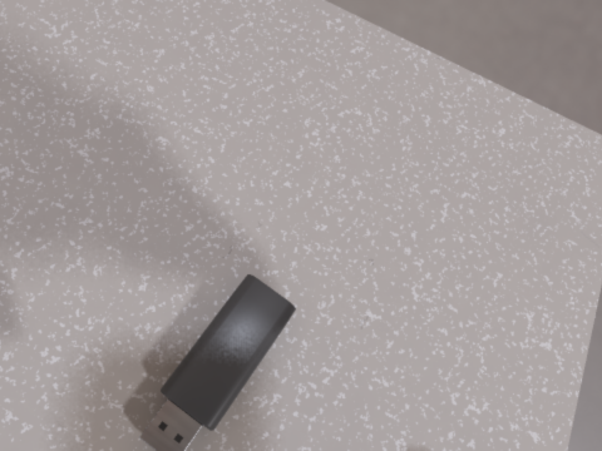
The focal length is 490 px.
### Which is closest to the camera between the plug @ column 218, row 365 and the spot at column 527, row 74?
The plug @ column 218, row 365

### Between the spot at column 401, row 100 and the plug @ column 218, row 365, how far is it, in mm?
120 millimetres

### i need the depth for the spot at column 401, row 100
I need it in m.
0.191 metres

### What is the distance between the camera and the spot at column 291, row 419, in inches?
5.6 inches

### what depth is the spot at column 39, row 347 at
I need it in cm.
13.5 centimetres

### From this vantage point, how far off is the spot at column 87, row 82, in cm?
16.7 centimetres

